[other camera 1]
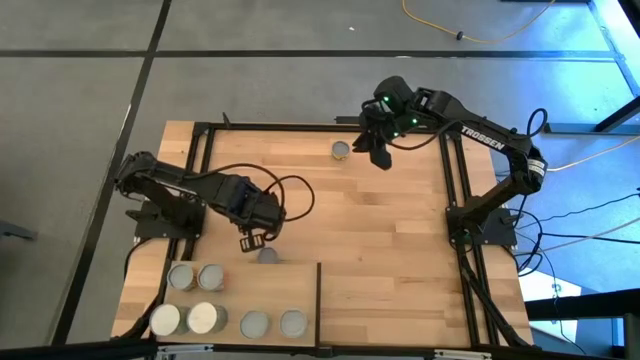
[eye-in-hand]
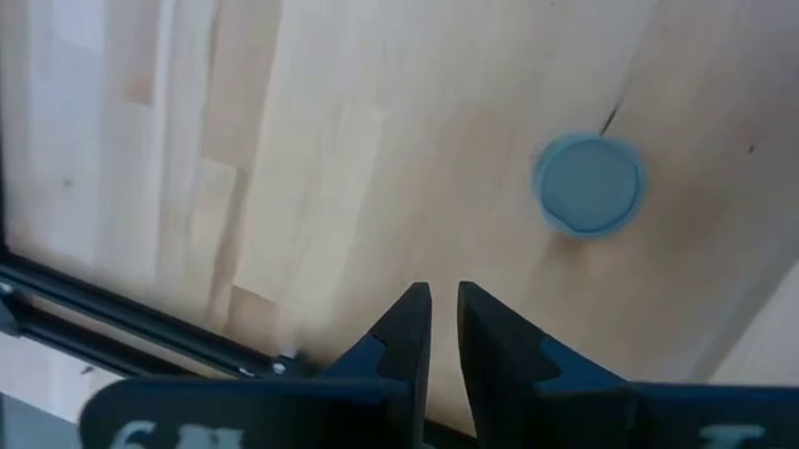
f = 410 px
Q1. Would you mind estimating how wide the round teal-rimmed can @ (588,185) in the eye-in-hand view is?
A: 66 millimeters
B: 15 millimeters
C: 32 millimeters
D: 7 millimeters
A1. A

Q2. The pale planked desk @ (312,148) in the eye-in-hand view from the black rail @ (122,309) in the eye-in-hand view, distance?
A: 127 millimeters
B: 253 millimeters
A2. B

